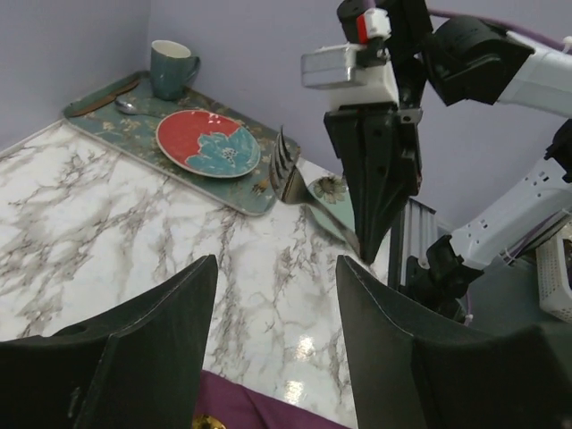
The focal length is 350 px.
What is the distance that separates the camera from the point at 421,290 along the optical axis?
65.6 cm

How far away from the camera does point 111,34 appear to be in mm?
705

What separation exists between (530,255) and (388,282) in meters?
0.496

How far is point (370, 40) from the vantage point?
9.59 inches

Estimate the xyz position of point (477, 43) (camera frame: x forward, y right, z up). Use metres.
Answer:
(0.301, 0.164, 0.152)

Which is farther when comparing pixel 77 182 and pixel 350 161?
pixel 77 182

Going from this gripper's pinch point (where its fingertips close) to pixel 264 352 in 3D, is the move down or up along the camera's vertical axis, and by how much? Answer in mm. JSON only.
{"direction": "down", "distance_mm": 174}

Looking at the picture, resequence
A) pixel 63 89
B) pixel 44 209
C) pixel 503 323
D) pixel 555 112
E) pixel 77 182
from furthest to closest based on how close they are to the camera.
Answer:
pixel 503 323
pixel 63 89
pixel 77 182
pixel 44 209
pixel 555 112

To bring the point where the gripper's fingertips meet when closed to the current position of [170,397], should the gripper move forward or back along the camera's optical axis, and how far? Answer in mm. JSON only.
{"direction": "back", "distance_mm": 56}

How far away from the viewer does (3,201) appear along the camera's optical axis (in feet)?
1.688

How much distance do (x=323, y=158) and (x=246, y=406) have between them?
617 mm

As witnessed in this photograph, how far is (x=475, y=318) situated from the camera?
2.311 feet

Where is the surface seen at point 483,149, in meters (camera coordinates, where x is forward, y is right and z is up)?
(0.780, 0.439, 0.155)

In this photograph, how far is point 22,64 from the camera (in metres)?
0.546

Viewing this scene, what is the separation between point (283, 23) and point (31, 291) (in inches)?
26.23

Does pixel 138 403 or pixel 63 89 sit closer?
pixel 138 403

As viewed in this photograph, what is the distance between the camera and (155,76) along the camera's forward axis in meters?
0.788

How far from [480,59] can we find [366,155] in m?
0.137

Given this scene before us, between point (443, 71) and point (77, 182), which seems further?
point (77, 182)

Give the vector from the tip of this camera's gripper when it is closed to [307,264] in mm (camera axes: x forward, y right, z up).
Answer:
(496, 42, -66)

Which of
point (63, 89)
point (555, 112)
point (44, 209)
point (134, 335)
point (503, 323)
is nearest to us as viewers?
point (134, 335)

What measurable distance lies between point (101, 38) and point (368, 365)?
0.816 metres

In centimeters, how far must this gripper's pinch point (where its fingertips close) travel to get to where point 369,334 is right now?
6.8

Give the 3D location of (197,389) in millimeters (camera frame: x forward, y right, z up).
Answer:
(118, -31, -58)

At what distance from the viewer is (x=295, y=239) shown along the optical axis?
0.676 m

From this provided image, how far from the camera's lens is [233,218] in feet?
2.156

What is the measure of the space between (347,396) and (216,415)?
194 mm
